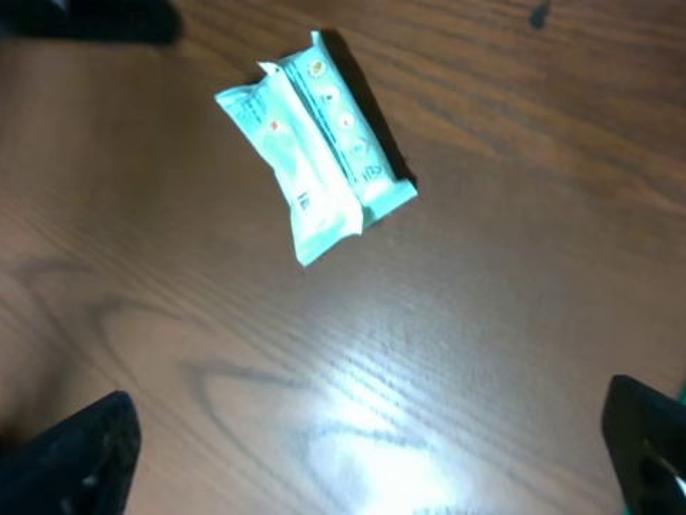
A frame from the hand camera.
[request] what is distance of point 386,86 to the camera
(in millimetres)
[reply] 294 millimetres
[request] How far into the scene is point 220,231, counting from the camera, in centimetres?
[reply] 34.6 centimetres
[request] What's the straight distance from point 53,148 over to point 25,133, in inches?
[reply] 1.6 inches
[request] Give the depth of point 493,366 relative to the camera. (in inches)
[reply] 10.7 inches
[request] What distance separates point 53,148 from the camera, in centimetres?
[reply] 41.5 centimetres
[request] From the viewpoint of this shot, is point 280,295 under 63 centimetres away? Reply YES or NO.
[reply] YES
